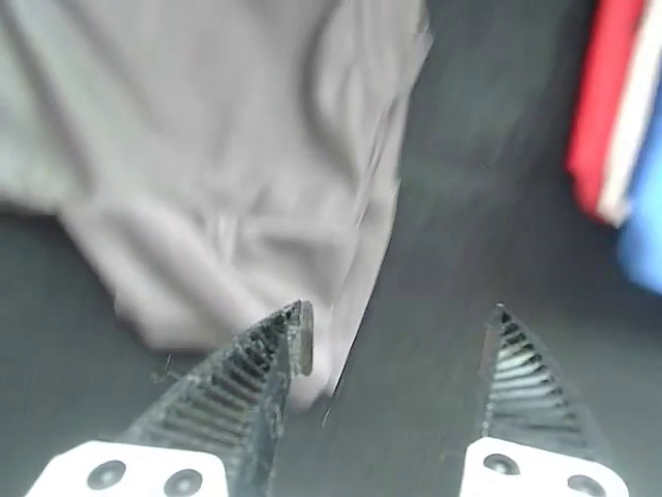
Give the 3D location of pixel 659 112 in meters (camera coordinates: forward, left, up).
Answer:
(0.188, -0.133, 0.052)

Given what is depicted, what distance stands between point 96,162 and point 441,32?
17.4 centimetres

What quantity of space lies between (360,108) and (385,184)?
0.039 meters

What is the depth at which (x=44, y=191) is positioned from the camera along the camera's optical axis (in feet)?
0.708

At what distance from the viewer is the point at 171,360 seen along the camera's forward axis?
0.223m

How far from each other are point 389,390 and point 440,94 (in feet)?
0.485

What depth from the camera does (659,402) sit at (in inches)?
9.76

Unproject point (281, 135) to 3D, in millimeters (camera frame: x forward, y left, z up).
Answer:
(224, 21, 51)

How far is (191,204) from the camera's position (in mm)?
222

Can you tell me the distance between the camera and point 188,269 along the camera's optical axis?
221 millimetres

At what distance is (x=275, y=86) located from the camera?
0.223 metres

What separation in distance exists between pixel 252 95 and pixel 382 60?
0.211 feet

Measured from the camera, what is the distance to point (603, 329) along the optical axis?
243 mm

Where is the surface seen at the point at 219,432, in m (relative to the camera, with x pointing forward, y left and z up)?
(0.085, 0.019, -0.034)

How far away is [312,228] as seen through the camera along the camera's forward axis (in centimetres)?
22.7

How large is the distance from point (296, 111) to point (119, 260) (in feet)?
0.356

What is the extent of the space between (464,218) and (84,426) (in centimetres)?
20.7

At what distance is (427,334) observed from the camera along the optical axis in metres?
0.234
